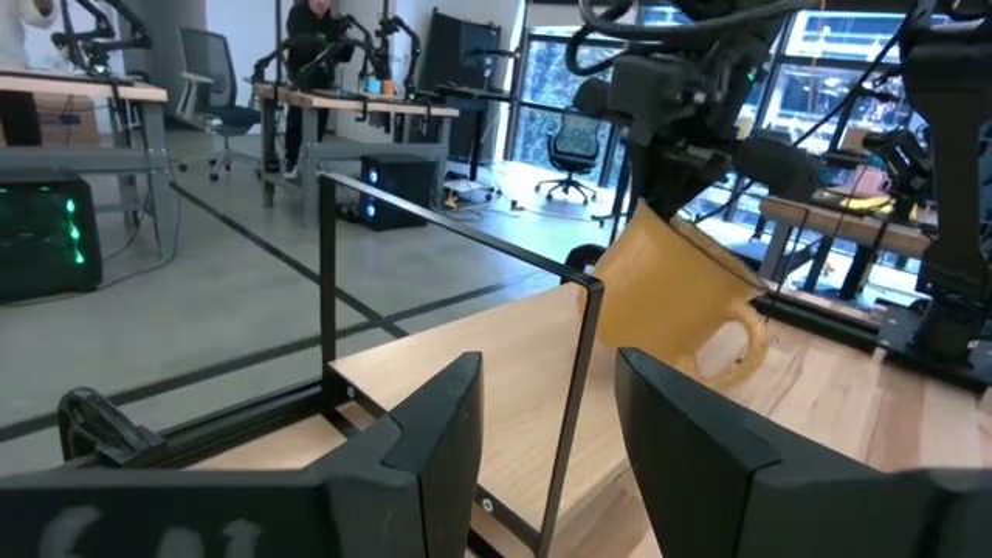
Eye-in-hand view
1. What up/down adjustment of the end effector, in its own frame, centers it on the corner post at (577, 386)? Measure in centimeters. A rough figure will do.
6 down
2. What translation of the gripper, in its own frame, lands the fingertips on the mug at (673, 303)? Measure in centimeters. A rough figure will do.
11 to the right, then 8 down, then 24 forward
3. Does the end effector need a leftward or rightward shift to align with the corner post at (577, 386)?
right
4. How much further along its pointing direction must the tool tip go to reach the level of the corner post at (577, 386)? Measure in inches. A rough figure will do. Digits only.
4
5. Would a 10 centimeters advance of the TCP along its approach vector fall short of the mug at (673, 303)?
Yes.
